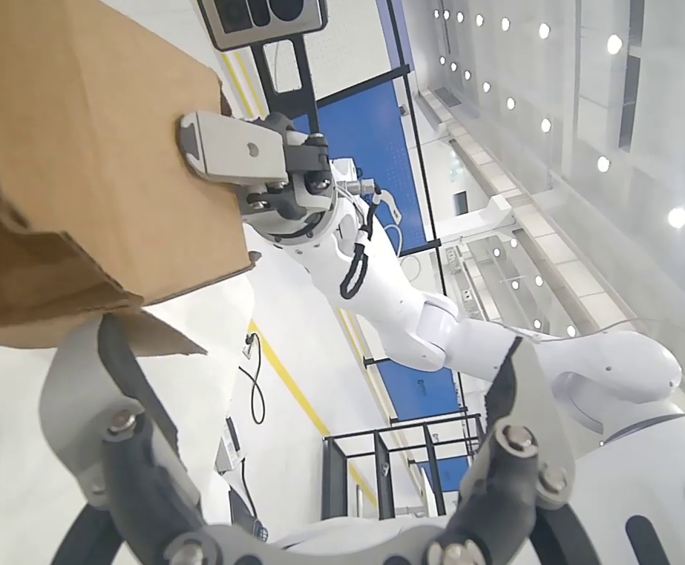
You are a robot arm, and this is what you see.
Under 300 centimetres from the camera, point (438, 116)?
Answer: no
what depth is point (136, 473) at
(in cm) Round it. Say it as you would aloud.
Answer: six centimetres
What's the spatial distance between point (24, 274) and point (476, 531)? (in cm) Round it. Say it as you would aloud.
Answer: twelve centimetres
